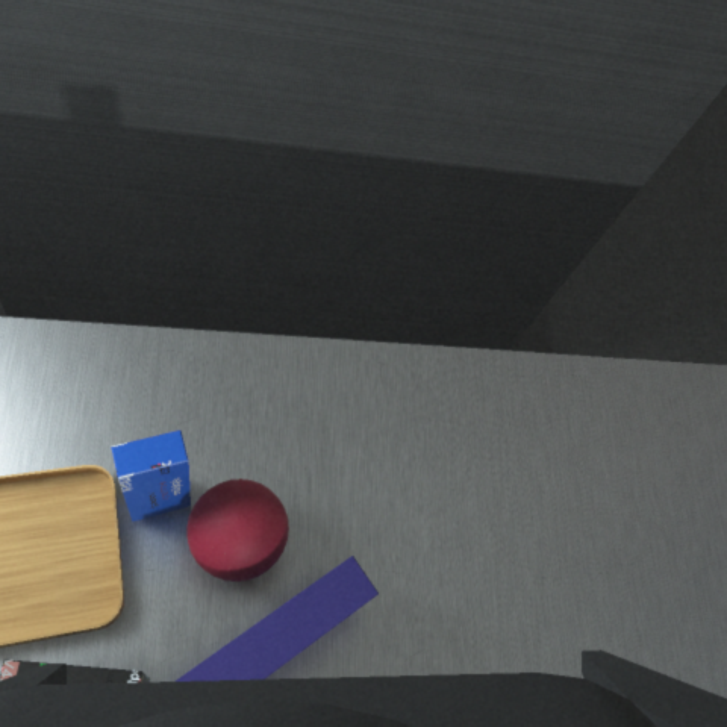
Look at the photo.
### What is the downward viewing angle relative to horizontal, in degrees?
63

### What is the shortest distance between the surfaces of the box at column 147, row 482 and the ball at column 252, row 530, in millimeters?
7

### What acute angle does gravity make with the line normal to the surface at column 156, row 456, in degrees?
0

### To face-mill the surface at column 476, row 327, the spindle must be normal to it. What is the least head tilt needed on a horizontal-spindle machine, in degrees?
0

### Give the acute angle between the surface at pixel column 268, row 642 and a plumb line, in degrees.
90

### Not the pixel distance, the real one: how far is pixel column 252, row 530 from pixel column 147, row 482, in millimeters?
71

